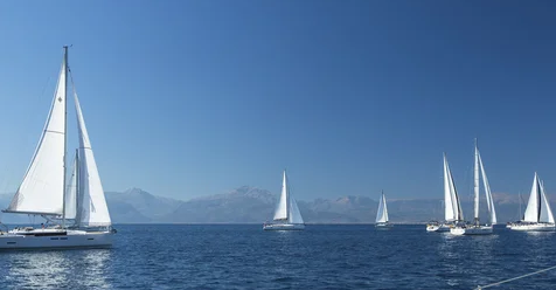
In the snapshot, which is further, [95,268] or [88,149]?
[88,149]

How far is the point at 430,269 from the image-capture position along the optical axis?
36938 millimetres

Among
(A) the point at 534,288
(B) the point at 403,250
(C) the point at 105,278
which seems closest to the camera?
(A) the point at 534,288

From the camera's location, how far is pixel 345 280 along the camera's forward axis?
30567 mm

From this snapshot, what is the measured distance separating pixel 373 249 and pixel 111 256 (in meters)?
31.3

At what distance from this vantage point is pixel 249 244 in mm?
77035

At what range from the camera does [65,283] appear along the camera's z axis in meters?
30.1

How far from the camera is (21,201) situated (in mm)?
51171

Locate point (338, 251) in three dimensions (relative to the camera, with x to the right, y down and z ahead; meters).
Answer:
(7.06, 12.53, 57.01)

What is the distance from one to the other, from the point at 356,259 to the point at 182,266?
16391 mm

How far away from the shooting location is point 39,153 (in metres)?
52.4

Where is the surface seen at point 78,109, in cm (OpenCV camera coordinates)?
(-2241, -400, 5581)

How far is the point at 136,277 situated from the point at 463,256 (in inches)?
1273

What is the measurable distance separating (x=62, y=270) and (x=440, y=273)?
27620 millimetres

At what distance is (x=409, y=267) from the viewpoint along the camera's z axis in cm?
3859

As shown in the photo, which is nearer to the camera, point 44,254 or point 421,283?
point 421,283

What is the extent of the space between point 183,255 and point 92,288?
2547cm

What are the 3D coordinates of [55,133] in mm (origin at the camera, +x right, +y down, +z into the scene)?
(-23826, -1172, 53116)

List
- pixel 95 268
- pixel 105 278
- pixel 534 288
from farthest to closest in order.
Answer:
1. pixel 95 268
2. pixel 105 278
3. pixel 534 288

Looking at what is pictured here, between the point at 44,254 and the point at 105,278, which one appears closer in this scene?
the point at 105,278

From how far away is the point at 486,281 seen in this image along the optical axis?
30459mm

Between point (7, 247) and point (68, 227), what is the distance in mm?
5834

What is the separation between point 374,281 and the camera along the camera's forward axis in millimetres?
29933
